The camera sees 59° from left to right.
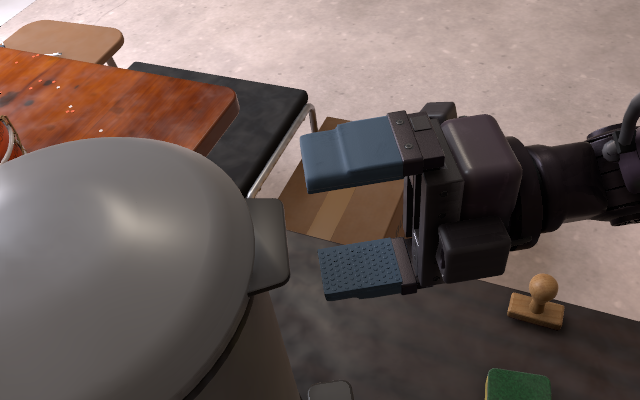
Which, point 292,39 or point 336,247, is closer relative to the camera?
point 336,247

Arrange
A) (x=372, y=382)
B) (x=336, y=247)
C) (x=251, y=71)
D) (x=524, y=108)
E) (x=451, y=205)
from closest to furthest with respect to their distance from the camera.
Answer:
(x=451, y=205)
(x=336, y=247)
(x=372, y=382)
(x=524, y=108)
(x=251, y=71)

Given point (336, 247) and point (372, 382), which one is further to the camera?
point (372, 382)

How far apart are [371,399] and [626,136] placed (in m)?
0.46

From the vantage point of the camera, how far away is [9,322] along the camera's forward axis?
29.8 cm

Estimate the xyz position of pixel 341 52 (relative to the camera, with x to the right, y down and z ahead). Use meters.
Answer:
(0.073, -0.502, 1.928)

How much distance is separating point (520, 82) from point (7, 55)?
137.8cm

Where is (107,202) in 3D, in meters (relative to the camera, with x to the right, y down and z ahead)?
(-0.131, 0.002, 0.349)

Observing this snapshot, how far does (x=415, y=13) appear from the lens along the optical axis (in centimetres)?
205.1

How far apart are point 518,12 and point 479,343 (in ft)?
5.35

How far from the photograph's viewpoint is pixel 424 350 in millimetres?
680

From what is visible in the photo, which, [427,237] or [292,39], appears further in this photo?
[292,39]

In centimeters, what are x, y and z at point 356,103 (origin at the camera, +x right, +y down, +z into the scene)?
(11.2, -29.5, 173.3)

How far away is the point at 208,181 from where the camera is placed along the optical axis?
37.6 cm

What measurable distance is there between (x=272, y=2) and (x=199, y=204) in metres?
2.01

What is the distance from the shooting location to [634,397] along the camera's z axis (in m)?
0.62

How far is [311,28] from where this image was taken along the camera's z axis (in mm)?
2051

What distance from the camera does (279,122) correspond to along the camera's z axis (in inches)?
46.09

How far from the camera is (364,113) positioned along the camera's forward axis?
169.7cm

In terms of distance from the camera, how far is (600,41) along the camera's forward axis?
1825mm

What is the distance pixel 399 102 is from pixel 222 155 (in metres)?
0.77

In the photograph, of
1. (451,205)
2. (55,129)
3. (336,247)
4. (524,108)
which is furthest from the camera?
(524,108)

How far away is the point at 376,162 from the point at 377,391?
434 mm
